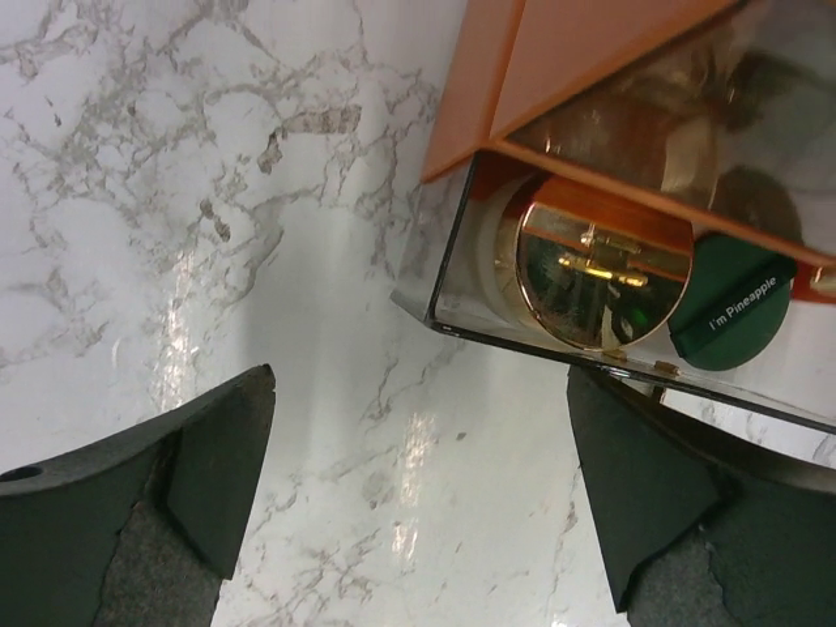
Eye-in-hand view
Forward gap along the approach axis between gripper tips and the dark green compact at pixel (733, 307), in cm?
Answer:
3.1cm
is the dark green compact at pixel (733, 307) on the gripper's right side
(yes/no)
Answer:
Yes
